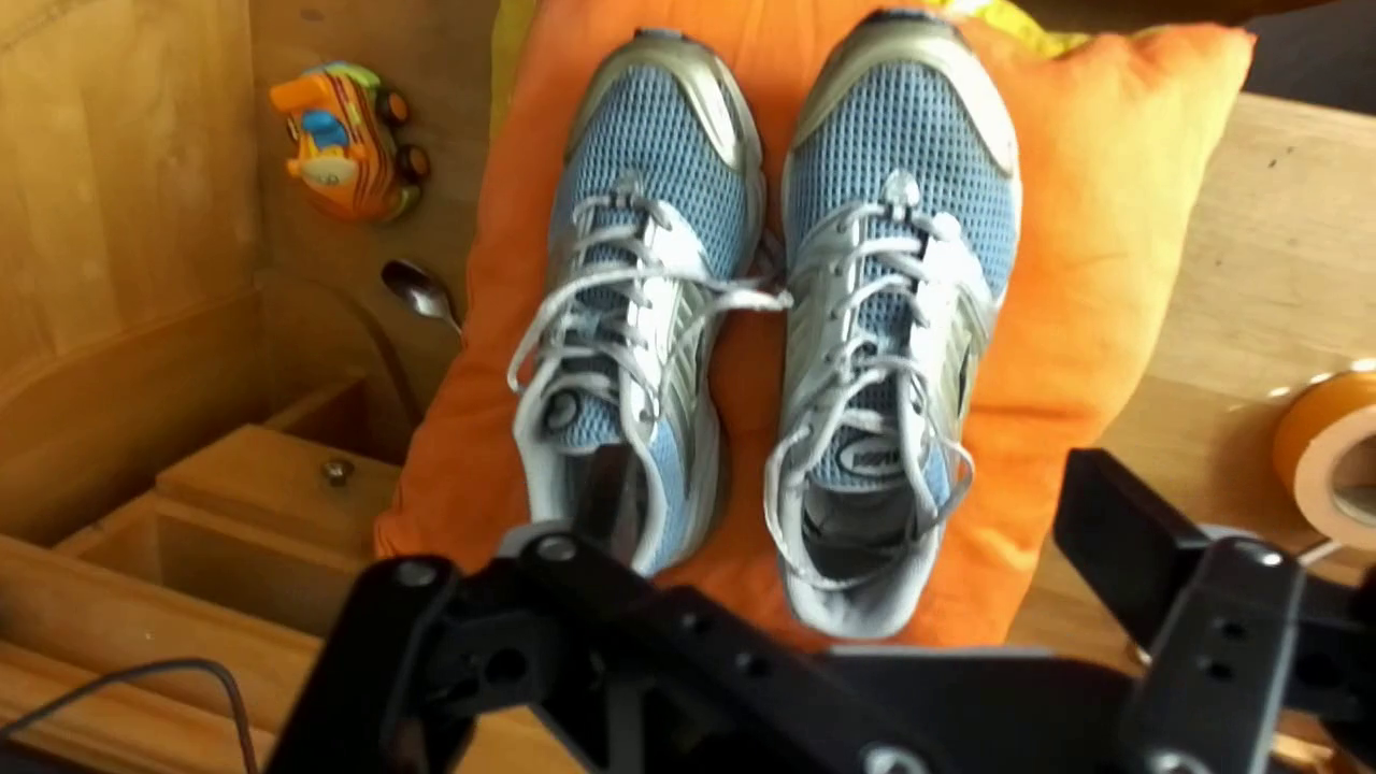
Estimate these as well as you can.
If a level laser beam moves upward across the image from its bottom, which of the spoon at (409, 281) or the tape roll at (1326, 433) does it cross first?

the tape roll

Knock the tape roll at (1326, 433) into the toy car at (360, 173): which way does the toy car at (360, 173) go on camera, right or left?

left

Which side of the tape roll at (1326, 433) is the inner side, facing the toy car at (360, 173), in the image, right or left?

left

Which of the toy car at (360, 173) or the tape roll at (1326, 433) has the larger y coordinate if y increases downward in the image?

the tape roll

